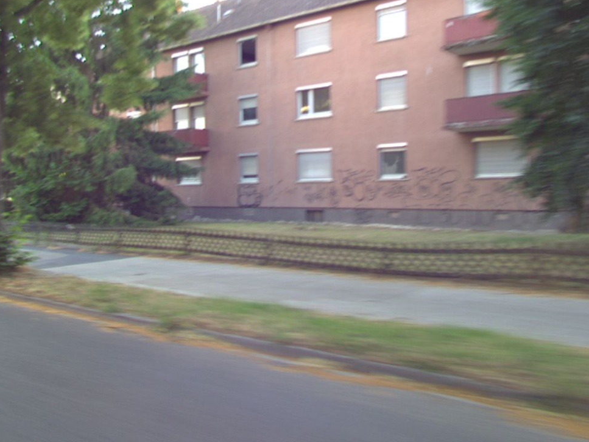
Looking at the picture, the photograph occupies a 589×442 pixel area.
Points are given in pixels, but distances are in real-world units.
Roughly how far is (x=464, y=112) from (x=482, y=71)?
6.44 ft

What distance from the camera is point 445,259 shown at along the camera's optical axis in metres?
11.5

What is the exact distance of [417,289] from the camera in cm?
904

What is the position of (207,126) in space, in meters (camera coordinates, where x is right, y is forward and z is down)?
(-4.46, 30.65, -4.68)

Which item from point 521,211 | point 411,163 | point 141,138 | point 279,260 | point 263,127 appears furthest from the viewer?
point 263,127

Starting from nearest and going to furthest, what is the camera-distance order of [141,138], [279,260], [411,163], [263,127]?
[279,260], [411,163], [141,138], [263,127]

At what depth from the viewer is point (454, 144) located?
22809mm

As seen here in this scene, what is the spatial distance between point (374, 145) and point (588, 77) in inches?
488

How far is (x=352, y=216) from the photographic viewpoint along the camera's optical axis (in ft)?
84.3

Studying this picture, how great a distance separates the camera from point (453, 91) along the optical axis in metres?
22.7

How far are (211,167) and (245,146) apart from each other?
2.61 metres

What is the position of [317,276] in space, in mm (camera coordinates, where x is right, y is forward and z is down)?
(391, 10507, 919)

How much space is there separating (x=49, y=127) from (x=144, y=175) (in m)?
13.1

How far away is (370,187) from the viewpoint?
2503cm

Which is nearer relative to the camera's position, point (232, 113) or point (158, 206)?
point (158, 206)

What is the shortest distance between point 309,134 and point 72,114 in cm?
1602

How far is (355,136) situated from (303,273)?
1521cm

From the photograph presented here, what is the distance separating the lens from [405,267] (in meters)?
10.6

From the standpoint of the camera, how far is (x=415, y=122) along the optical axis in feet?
77.8

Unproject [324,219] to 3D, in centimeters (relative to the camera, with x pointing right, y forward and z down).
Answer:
(128, 2681, -6)

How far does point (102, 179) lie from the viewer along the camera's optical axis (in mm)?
24010

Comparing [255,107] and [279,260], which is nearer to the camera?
[279,260]

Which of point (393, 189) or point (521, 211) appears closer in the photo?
point (521, 211)
